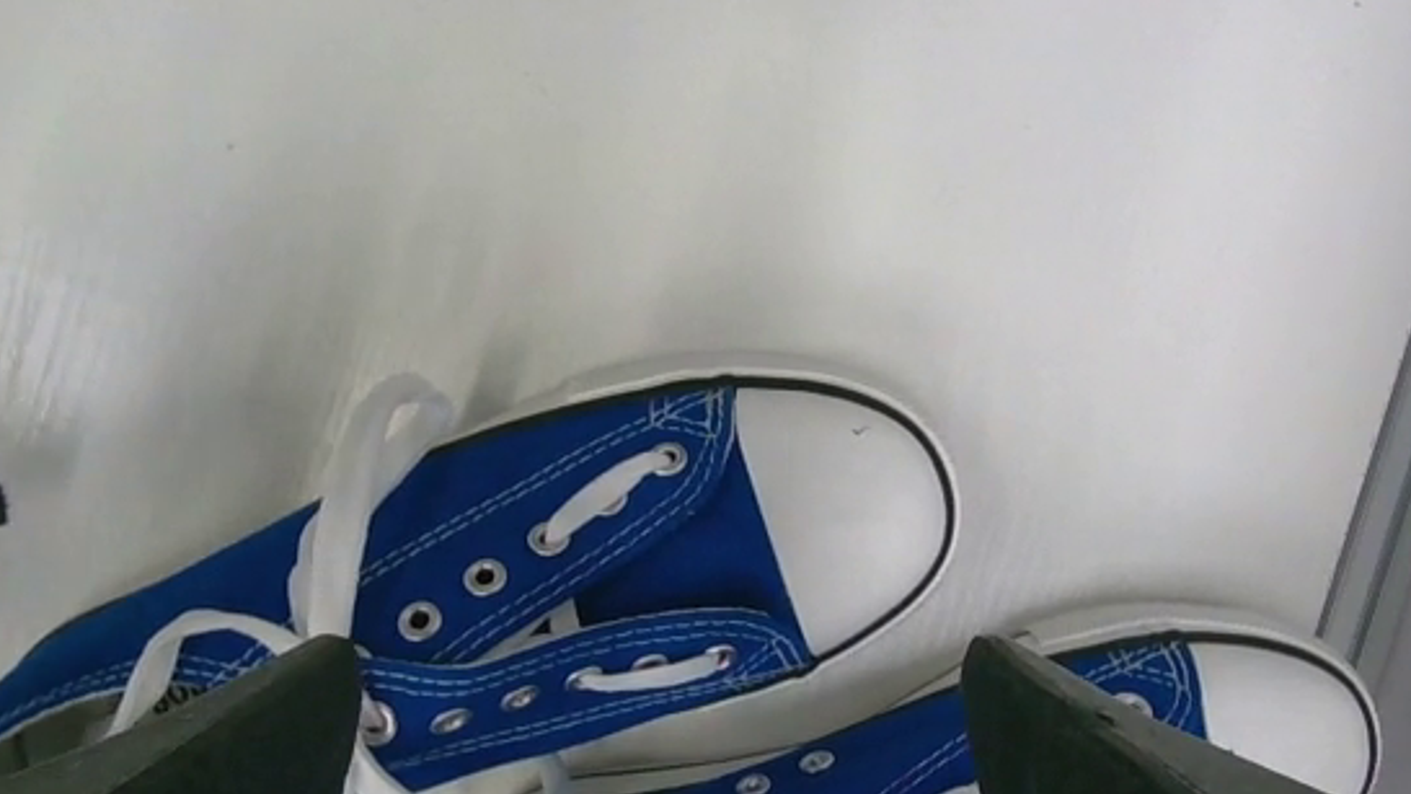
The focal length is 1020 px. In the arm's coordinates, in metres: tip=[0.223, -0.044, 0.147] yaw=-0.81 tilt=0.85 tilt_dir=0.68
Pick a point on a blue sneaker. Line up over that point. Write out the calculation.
Blue sneaker: at (600, 565)
Going straight down, the gripper lands at: (630, 600)
Gap right in the image ≈ -0.007 m
Gap up in the image ≈ 0.008 m
Image right, in the arm's axes = (cos(yaw), sin(yaw)) = (cos(-0.81), sin(-0.81)) = (0.689, -0.724)
Image up, in the arm's axes = (-sin(yaw), cos(yaw)) = (0.724, 0.689)
Move = gap right × image right + gap up × image up = -0.007 × (0.689, -0.724) + 0.008 × (0.724, 0.689) = (0.001, 0.011) m
Goal = tip + move = (0.223, -0.044) + (0.001, 0.011) = (0.224, -0.033) m
Distance to move = √(0.001² + 0.011²) = 0.011 m
Lined up to begin with (within 0.02 m)? 0.011 < 0.02, so yes
